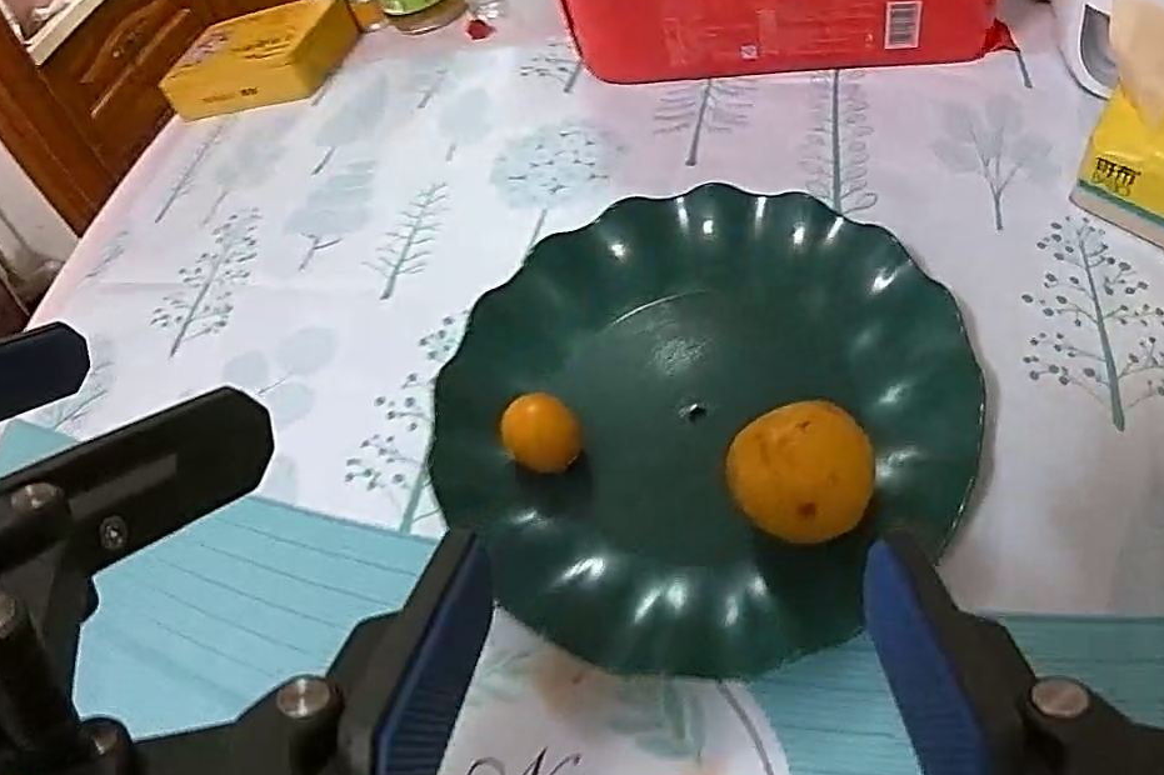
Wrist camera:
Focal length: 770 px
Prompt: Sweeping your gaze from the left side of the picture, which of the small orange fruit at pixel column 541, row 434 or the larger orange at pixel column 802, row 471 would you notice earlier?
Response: The small orange fruit

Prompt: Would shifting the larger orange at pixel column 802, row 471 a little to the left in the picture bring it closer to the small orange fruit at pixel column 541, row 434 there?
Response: Yes

